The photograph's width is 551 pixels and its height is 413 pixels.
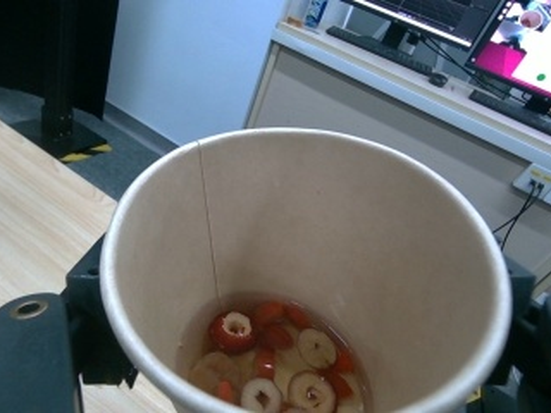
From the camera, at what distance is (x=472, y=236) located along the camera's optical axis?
0.255 ft

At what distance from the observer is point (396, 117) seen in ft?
4.254

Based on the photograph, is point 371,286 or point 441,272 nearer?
point 441,272

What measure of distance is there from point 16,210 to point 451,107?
119.8 centimetres

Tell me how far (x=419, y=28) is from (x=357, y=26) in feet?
1.504

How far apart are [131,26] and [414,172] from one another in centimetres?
181.9

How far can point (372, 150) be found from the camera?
97mm

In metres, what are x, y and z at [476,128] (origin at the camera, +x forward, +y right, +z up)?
(1.178, 0.608, 0.238)

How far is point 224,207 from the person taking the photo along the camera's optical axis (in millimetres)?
109

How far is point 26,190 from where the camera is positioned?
45.1 cm

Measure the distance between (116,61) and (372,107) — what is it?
3.943 ft

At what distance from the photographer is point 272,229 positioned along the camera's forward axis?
0.402ft

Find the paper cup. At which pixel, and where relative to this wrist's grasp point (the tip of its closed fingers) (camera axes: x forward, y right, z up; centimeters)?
(307, 265), offset (1.5, 1.0, -1.4)

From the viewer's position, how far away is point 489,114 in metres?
1.224

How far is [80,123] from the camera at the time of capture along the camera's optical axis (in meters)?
1.703

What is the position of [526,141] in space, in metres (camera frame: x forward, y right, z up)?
(1.147, 0.734, 0.190)

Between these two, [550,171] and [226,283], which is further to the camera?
[550,171]

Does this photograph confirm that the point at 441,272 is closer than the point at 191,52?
Yes
